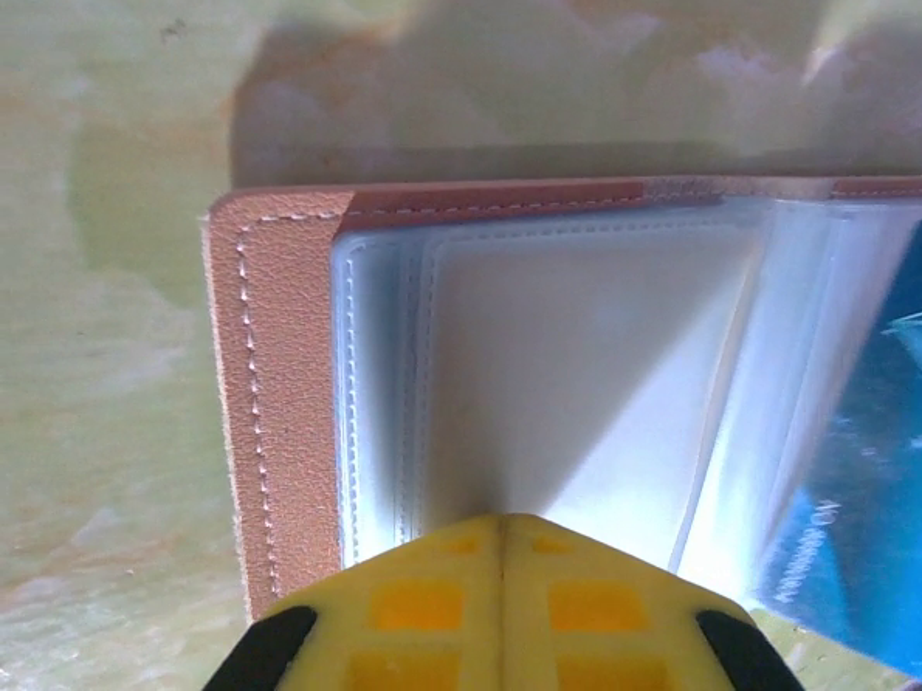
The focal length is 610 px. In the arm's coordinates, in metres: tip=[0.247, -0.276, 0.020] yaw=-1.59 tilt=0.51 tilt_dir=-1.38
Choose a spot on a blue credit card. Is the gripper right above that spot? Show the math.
Blue credit card: at (915, 474)
Spot straight below the gripper: (502, 508)
Gap right in the image ~ 0.071 m
Gap up in the image ~ -0.004 m
Image right, in the arm's axes = (cos(yaw), sin(yaw)) = (cos(-1.59), sin(-1.59)) = (-0.019, -1.000)
Image up, in the arm's axes = (-sin(yaw), cos(yaw)) = (1.000, -0.019)
Move = gap right * image right + gap up * image up = 0.071 * (-0.019, -1.000) + (-0.004) * (1.000, -0.019) = (-0.005, -0.071) m
Goal = tip + move = (0.247, -0.276) + (-0.005, -0.071) = (0.242, -0.347) m
Distance to move = sqrt((-0.005)**2 + (-0.071)**2) = 0.071 m
Lined up (within 0.02 m)? 0.071 >= 0.02, so no
